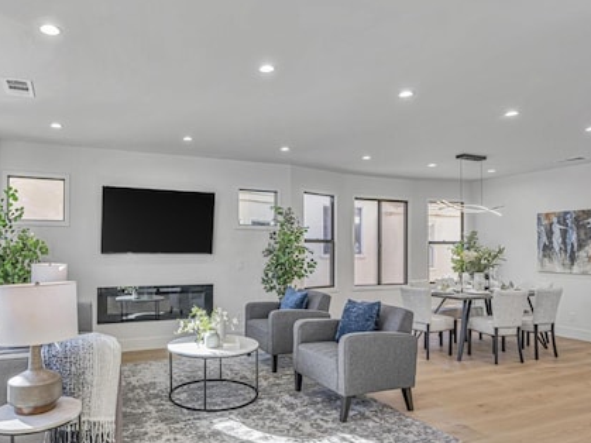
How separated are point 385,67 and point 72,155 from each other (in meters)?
4.09

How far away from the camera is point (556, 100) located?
4.27 m

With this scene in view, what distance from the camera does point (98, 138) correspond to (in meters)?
5.21

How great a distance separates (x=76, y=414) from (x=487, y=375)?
4460 millimetres

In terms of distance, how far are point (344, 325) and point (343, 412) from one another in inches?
32.2

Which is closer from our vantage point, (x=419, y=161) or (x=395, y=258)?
(x=419, y=161)

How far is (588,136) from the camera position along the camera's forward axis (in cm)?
564

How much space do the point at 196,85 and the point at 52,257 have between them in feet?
10.6

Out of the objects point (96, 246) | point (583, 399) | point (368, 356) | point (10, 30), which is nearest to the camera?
point (10, 30)

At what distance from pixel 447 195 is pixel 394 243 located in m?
1.45

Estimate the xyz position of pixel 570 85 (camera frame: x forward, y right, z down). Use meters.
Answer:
(3.89, 2.11, -1.05)

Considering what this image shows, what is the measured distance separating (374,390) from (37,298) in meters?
2.72

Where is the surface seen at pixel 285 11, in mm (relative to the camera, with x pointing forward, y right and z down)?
(2539, -66, -1129)

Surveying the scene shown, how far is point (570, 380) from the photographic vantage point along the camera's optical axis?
5.09 meters

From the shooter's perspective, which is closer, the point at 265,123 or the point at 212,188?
the point at 265,123

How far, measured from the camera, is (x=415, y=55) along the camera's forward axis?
3.19 m

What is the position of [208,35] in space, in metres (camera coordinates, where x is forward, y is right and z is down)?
(2.77, -0.54, -1.12)

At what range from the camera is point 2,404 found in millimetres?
2099

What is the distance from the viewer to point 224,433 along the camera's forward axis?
3.22 m

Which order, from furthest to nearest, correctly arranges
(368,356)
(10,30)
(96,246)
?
1. (96,246)
2. (368,356)
3. (10,30)

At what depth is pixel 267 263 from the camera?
6.73 m

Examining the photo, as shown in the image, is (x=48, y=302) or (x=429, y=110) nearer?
(x=48, y=302)

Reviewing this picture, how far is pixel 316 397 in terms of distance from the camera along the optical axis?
4113 mm
